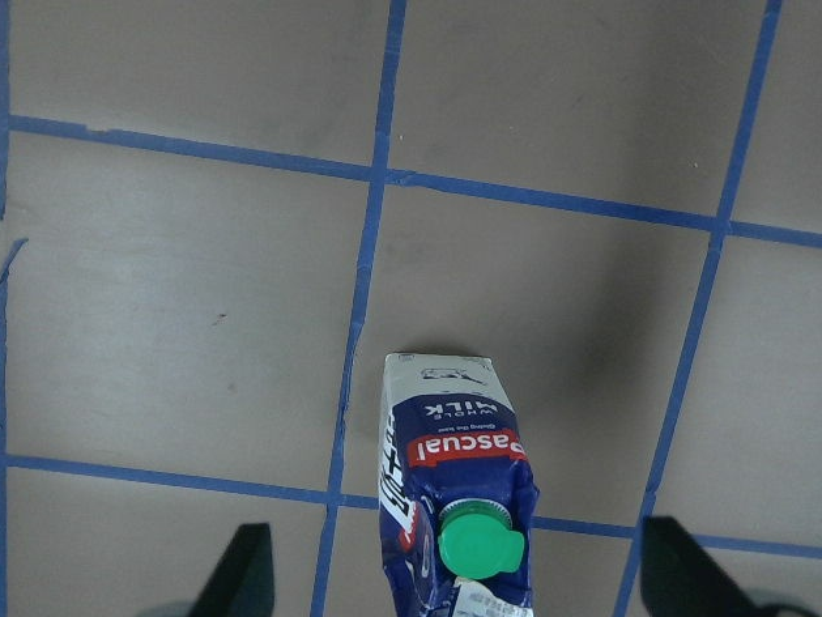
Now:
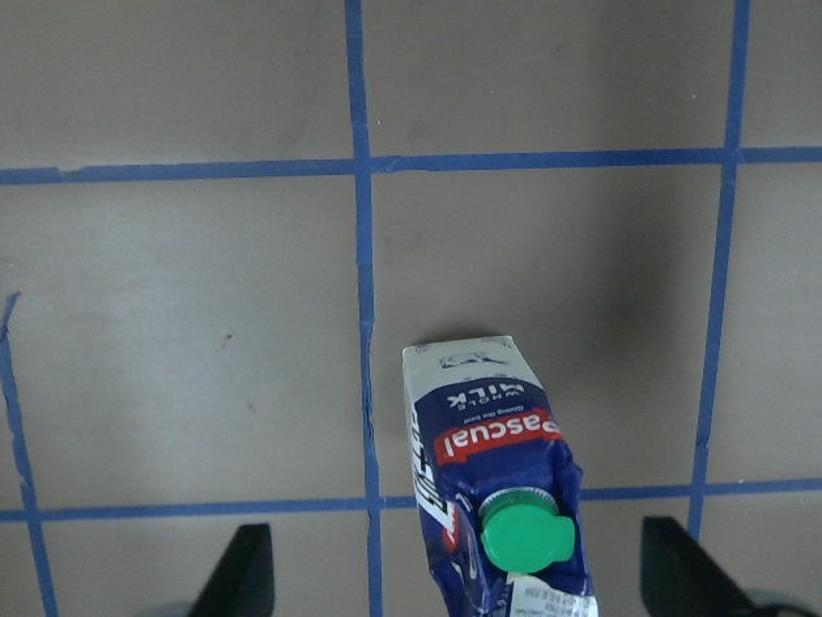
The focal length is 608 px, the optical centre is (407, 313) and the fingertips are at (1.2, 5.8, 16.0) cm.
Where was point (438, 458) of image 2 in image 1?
[410, 460]
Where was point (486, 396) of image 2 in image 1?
[462, 411]
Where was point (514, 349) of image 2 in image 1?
[492, 372]
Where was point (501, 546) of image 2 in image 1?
[455, 551]
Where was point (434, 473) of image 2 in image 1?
[404, 474]
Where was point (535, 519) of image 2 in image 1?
[490, 530]
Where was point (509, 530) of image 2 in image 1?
[464, 536]
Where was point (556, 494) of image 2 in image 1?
[512, 510]
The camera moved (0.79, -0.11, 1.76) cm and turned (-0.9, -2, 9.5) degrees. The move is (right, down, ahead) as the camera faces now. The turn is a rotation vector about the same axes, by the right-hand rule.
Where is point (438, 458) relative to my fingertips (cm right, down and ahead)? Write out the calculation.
Same point in image 1: (410, 460)
Lens distortion: small
Without the rotation = (410, 460) rotated by (0.9, 2, -9.5) degrees = (454, 446)
Shift in x = 454 - 438 = 16 px
Pixels from centre = 454 - 407 = 47 px
Depth = (focal length * move right - pixels from centre * move ahead) / shift = (608 * 0.79 - 47 * 1.76) / 16 = (480.32 - 82.72) / 16 = 397.6 / 16 = 24.9 cm
Right of the camera = (x - centre x) * depth / focal length = (438 - 407) * 24.9 / 608 = 1.3 cm
Down from the camera = (y - centre y) * depth / focal length = (458 - 313) * 24.9 / 608 = 5.9 cm
Offset = (right, down, depth) - fingertips = (1.3, 5.9, 24.9) - (1.2, 5.8, 16.0) = (0.1, 0.1, 8.9) cm
Is that point where the fingertips would close? no
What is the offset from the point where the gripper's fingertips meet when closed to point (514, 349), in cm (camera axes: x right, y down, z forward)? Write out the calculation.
Same point in image 1: (492, 372)
Lens distortion: small
Without the rotation = (492, 372) rotated by (0.9, 2, -9.5) degrees = (521, 346)
Shift in x = 521 - 514 = 7 px, too small to triangulate
Depth by eye: about 38.8 cm
Right of the camera = (x - centre x) * depth / focal length = (514 - 407) * 38.8 / 608 = 6.8 cm
Down from the camera = (y - centre y) * depth / focal length = (349 - 313) * 38.8 / 608 = 2.3 cm
Offset = (right, down, depth) - fingertips = (6.8, 2.3, 38.8) - (1.2, 5.8, 16.0) = (5.6, -3.5, 22.8) cm
Is that point where the fingertips would close? no
